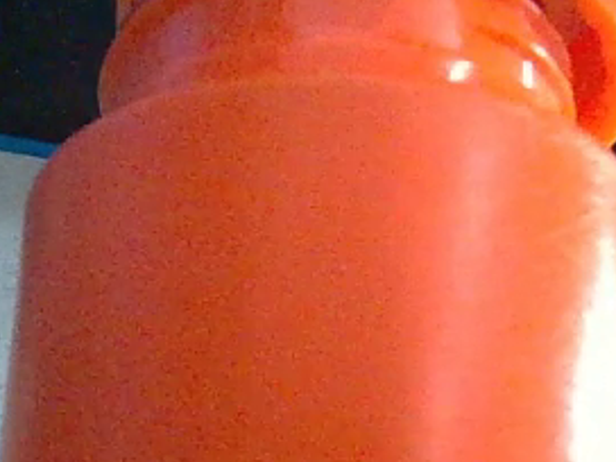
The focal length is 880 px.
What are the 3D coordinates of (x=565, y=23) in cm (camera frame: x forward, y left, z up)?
(7.3, -2.1, 1.6)

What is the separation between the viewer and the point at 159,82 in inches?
2.62

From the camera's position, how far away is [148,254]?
0.054m

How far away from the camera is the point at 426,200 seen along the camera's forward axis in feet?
0.177

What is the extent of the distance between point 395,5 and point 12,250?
54.0cm

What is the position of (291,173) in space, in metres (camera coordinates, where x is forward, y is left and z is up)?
(0.054, 0.001, 0.003)

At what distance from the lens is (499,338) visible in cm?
5.3

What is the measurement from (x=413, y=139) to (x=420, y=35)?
0.037 ft

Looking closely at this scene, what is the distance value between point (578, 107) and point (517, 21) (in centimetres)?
1.7

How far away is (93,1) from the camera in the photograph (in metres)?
0.729

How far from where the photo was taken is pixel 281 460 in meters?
0.048

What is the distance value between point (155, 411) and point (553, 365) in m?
0.025

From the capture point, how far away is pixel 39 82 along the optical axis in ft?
2.526

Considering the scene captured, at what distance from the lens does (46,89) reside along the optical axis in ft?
2.530

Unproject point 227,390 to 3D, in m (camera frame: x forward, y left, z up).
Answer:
(0.050, 0.005, -0.009)

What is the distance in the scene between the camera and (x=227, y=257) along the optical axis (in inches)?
2.06
